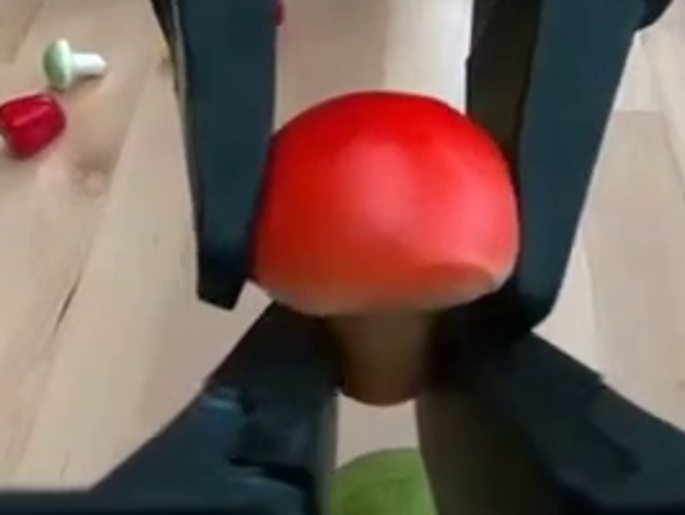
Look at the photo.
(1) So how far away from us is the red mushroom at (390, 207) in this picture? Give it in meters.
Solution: 0.080
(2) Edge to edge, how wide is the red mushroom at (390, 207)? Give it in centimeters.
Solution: 2.5
